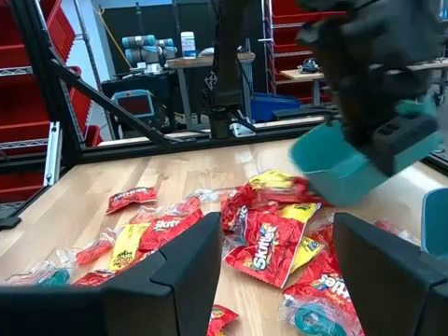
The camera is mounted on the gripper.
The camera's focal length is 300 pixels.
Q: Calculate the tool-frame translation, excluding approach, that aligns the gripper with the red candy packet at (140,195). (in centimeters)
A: left 19.8 cm; down 16.2 cm
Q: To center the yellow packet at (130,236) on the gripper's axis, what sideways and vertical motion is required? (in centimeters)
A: left 16.7 cm; down 15.9 cm
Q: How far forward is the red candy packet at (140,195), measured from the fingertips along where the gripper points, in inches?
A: approximately 14.4 in
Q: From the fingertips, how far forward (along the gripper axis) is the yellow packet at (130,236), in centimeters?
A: approximately 23.8 cm
